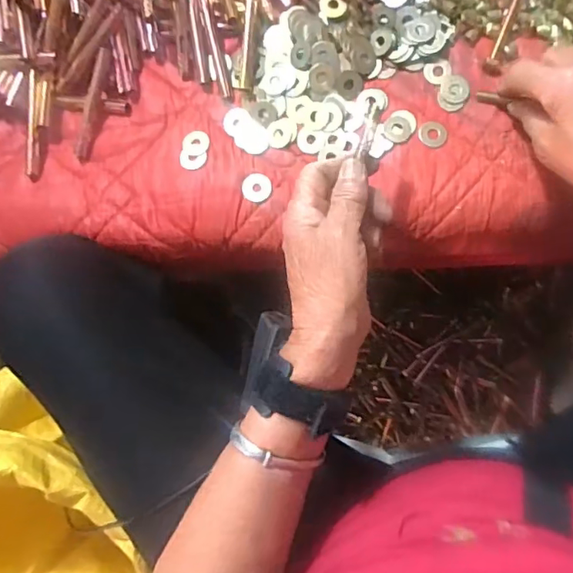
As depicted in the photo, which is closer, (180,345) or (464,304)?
(180,345)

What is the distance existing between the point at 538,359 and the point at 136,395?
1.960ft

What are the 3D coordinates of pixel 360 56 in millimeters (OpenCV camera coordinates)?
(60, -185, 409)

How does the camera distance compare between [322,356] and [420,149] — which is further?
[420,149]

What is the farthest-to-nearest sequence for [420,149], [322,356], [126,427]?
[126,427], [420,149], [322,356]

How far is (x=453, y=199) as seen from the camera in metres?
0.39

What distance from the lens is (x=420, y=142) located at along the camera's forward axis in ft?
1.31

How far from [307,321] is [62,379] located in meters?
0.22

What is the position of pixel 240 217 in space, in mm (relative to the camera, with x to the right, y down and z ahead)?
(-35, -56, 424)

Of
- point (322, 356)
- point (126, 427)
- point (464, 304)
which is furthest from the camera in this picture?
point (464, 304)

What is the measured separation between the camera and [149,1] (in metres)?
0.42

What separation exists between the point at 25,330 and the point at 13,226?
98 millimetres

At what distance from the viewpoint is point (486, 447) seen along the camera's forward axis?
19.44 inches

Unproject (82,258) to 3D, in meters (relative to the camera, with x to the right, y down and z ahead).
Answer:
(-0.156, -0.023, 0.426)

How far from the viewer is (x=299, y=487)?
0.34m

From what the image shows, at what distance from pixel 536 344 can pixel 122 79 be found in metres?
0.66

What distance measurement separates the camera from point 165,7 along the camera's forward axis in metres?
0.45

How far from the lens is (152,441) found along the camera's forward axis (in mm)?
443

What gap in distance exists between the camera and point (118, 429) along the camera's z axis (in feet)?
1.44

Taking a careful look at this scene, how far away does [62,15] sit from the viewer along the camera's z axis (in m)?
0.44

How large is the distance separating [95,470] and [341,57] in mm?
378

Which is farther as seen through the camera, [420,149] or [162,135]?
[162,135]

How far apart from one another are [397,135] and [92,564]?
1.948ft
